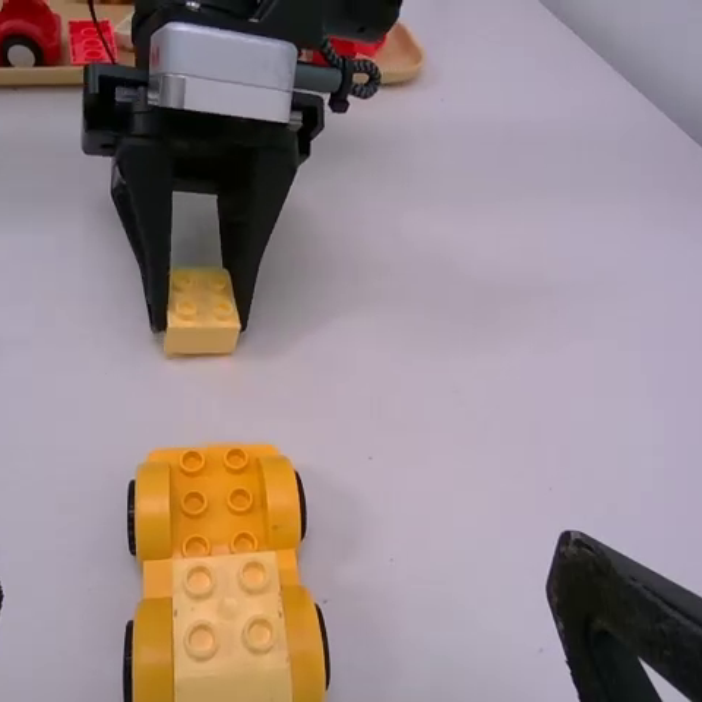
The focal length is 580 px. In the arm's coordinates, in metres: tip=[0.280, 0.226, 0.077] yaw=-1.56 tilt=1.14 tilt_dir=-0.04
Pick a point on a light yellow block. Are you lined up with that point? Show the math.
Light yellow block: at (231, 622)
Going straight down, the gripper lands at: (240, 667)
Offset right in the image ≈ -0.003 m
Offset up in the image ≈ 0.012 m
Image right, in the arm's axes = (cos(yaw), sin(yaw)) = (cos(-1.56), sin(-1.56)) = (0.011, -1.000)
Image up, in the arm's axes = (-sin(yaw), cos(yaw)) = (1.000, 0.011)
Move = offset right × image right + offset up × image up = -0.003 × (0.011, -1.000) + 0.012 × (1.000, 0.011) = (0.012, 0.003) m
Target = tip + move = (0.280, 0.226) + (0.012, 0.003) = (0.292, 0.229) m
Distance to move = √(0.012² + 0.003²) = 0.012 m
Lined up (within 0.02 m)? 0.012 < 0.02, so yes
